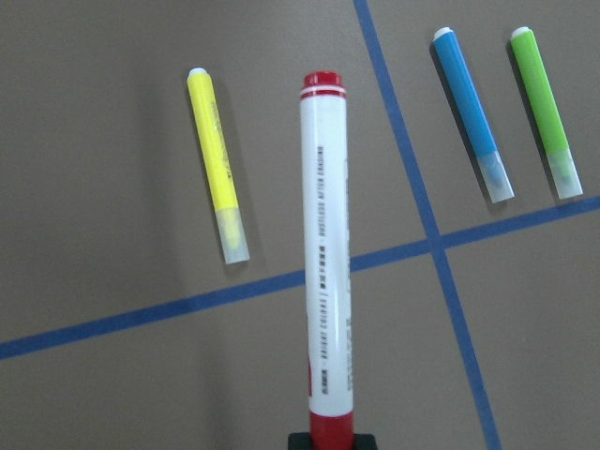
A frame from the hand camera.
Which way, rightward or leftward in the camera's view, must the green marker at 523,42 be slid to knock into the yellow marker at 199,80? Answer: leftward
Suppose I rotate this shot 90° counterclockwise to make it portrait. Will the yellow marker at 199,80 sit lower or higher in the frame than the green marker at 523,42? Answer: lower
